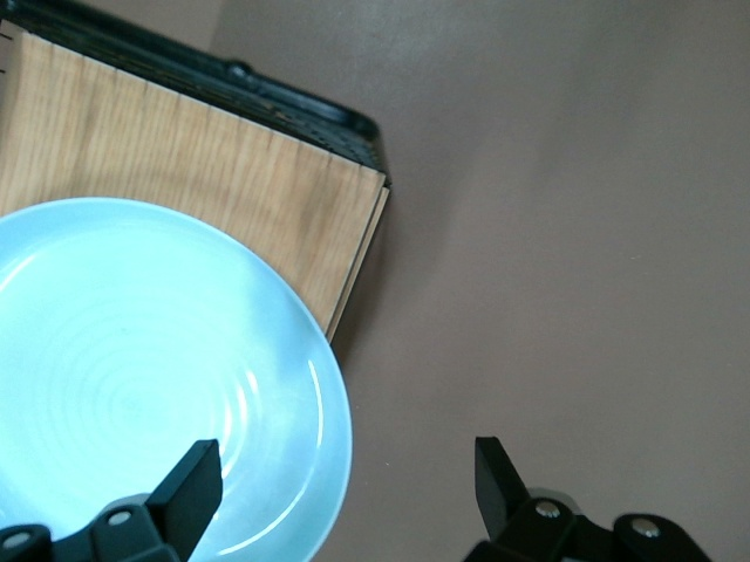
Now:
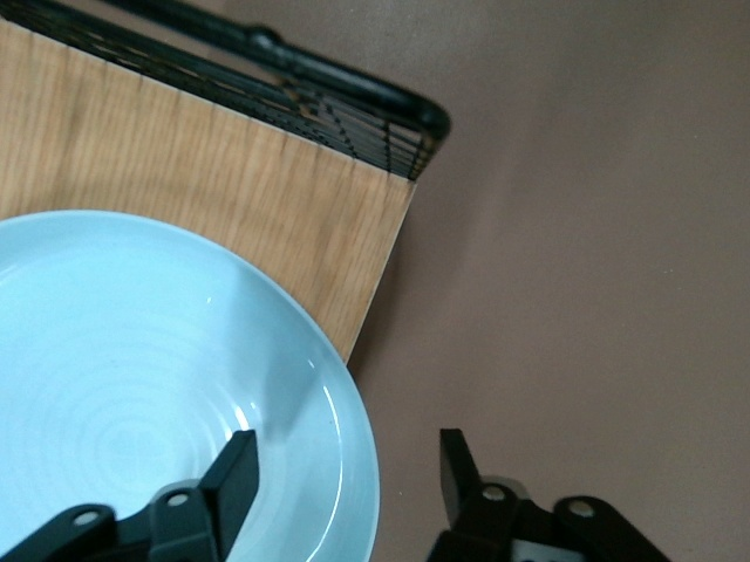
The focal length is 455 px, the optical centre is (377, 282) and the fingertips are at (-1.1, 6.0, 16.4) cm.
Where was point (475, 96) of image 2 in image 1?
[455, 93]
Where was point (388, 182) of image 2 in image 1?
[360, 173]
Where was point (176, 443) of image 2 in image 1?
[180, 401]
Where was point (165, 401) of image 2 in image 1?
[169, 363]
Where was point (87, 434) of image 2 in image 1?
[101, 393]
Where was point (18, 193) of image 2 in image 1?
[40, 183]
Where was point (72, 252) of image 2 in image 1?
[88, 234]
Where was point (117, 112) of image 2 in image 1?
[126, 113]
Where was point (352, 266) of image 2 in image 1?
[329, 246]
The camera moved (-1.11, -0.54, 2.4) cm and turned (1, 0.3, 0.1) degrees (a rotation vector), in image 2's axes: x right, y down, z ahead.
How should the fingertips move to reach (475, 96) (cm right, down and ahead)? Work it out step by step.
Match in image 1: (455, 93)
Lens distortion: small
Without the rotation = (455, 93) rotated by (-1, -0.3, -0.1) degrees = (452, 102)
Shift in x = 452 − 475 = -23 px
Pixels from centre = 452 − 377 = 75 px
Depth = (focal length × move right − pixels from centre × move ahead) / shift = (455 × (-1.11) − 75 × 2.4) / (-23) = (-505.05 − 180) / (-23) = -685.05 / (-23) = 29.8 cm
Right of the camera = (x − centre x) × depth / focal length = (475 − 377) × 29.8 / 455 = 6.4 cm
Down from the camera = (y − centre y) × depth / focal length = (96 − 282) × 29.8 / 455 = -12.2 cm
Offset = (right, down, depth) − fingertips = (6.4, -12.2, 29.8) − (-1.1, 6.0, 16.4) = (7.5, -18.2, 13.4) cm
Is that point where the fingertips would close? no
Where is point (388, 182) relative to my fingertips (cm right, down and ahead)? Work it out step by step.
Match in image 1: (360, 173)
Lens distortion: small
Without the rotation = (360, 173) rotated by (-1, -0.3, -0.1) degrees = (358, 181)
Shift in x = 358 − 388 = -30 px
Pixels from centre = 358 − 377 = -19 px
Depth = (focal length × move right − pixels from centre × move ahead) / shift = (455 × (-1.11) − (-19) × 2.4) / (-30) = (-505.05 − (-45.6)) / (-30) = -459.45 / (-30) = 15.3 cm
Right of the camera = (x − centre x) × depth / focal length = (388 − 377) × 15.3 / 455 = 0.4 cm
Down from the camera = (y − centre y) × depth / focal length = (182 − 282) × 15.3 / 455 = -3.4 cm
Offset = (right, down, depth) − fingertips = (0.4, -3.4, 15.3) − (-1.1, 6.0, 16.4) = (1.5, -9.4, -1.1) cm
Is that point where the fingertips would close? no
